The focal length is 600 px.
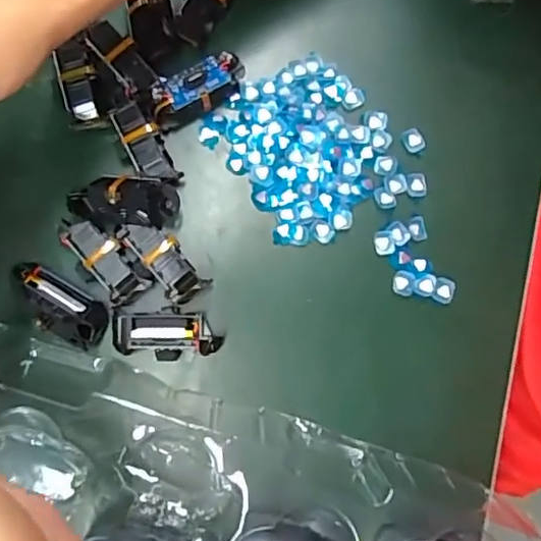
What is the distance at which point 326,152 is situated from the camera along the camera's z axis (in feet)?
1.051

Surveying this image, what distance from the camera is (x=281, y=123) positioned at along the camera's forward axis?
0.319 meters

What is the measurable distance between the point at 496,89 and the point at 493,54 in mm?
21

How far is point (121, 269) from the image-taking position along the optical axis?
29.4 cm

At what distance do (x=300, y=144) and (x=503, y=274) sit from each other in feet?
0.428

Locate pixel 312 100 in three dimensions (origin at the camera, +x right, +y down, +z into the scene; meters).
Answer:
(0.023, -0.095, 0.326)

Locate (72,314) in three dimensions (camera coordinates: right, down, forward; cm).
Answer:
(-9.6, 2.1, 28.7)

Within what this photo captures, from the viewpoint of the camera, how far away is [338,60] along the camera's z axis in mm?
329

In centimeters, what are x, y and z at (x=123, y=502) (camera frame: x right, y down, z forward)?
(-7.2, 11.2, 30.0)

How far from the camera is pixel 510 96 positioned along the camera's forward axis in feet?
1.104

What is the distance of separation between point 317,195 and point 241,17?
0.112 m

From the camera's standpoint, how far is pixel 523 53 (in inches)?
13.35

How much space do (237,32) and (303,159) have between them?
8.5 centimetres

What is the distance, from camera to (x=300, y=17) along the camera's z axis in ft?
1.093

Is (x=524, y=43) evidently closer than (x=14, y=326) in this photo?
No

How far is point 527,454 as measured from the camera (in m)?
0.420

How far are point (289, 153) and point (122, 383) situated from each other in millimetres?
149

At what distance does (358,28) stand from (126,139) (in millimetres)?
148

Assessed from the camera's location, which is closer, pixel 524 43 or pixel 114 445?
pixel 114 445

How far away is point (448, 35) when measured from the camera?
338mm
